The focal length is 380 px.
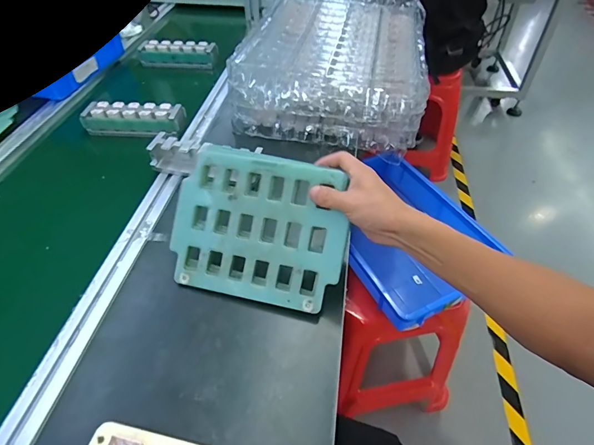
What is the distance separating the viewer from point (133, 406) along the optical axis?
0.401 m

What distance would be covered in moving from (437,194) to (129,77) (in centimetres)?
84.7

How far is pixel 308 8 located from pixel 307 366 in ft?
2.863

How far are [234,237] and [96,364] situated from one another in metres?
0.215

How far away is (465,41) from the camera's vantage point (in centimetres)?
133.8

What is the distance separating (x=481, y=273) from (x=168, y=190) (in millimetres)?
483

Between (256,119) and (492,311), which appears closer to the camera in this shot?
(492,311)

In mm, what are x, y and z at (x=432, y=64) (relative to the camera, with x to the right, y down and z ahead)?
(515, -601, 1448)

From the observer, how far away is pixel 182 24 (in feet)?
4.764

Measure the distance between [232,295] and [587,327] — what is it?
37.5 centimetres

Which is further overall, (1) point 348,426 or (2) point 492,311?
(1) point 348,426

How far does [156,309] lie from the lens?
0.486 meters

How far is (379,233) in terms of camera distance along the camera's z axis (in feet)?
1.443

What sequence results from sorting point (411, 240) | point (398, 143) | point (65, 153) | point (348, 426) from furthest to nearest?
point (65, 153) > point (398, 143) > point (348, 426) > point (411, 240)

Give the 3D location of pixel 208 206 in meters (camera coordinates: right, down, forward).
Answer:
(-0.118, -0.021, 0.509)

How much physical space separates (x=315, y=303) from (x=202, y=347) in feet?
0.475

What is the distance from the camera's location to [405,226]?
1.377 feet

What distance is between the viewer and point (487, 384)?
1137 millimetres

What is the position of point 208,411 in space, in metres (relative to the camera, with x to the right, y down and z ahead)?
(-0.093, 0.199, 0.401)

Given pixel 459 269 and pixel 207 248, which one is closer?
pixel 459 269

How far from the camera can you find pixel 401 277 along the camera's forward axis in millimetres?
792

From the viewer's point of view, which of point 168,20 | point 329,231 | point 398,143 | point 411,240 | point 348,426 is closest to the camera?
point 411,240

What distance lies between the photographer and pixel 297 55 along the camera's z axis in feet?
2.503
